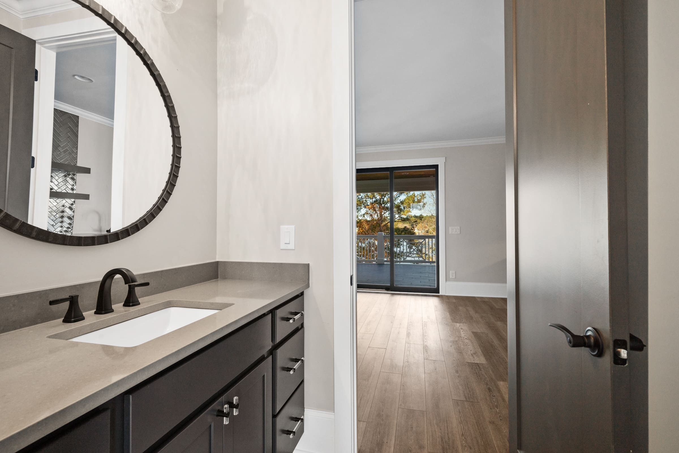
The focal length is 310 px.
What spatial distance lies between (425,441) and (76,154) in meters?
2.06

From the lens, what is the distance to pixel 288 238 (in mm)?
1600

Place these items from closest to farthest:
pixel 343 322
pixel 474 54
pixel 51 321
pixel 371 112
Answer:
1. pixel 51 321
2. pixel 343 322
3. pixel 474 54
4. pixel 371 112

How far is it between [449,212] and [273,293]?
15.1 ft

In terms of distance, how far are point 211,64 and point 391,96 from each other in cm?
229

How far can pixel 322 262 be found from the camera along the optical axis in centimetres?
156

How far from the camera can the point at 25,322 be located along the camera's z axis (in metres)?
0.88

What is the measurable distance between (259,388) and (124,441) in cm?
53

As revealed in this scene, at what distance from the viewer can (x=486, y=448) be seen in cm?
162

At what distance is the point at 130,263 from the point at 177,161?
503 millimetres

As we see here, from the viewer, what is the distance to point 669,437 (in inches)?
27.1

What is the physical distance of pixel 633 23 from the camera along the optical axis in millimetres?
724

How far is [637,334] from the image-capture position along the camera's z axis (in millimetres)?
738

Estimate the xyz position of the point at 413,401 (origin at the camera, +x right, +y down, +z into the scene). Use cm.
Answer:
(50, 118, 207)

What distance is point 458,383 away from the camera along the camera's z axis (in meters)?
2.29

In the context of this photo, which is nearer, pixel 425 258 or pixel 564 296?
pixel 564 296

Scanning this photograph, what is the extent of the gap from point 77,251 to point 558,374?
1575mm

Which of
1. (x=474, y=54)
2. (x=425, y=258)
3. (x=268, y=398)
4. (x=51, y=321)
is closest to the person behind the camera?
(x=51, y=321)

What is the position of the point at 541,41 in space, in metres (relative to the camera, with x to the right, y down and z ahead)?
(0.67, -0.62, 1.03)

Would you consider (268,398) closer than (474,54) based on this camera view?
Yes

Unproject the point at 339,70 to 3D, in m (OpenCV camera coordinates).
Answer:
(0.00, -0.78, 1.53)

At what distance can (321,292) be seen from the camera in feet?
5.12

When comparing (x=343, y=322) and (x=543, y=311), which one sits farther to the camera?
(x=343, y=322)
